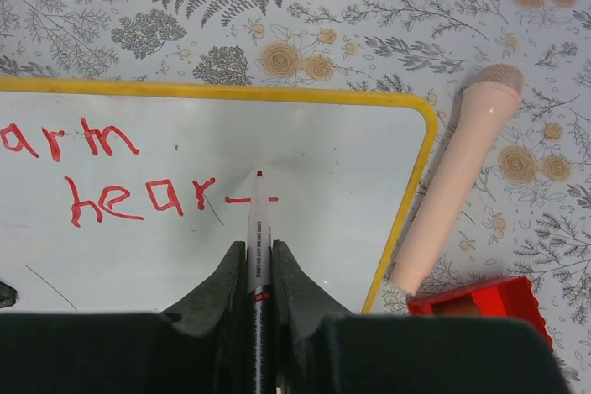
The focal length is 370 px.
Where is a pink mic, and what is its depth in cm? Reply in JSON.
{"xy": [494, 96], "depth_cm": 33.0}
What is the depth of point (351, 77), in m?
0.37
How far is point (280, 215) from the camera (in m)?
0.22
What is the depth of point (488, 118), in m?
0.33
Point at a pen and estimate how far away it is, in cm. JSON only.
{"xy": [264, 386], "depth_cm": 8.3}
